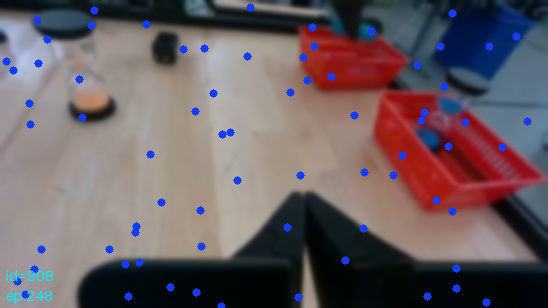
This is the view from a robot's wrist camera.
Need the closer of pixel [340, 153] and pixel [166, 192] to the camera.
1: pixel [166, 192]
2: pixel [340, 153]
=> 1
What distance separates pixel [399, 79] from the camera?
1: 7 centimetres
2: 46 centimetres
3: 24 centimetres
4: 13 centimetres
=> 2
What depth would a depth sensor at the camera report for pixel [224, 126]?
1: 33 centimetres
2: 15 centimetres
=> 1
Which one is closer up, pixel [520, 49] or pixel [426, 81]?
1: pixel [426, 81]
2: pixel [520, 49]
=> 1
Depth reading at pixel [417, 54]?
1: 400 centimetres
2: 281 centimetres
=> 2
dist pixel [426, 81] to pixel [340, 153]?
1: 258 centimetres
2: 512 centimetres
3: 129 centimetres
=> 1
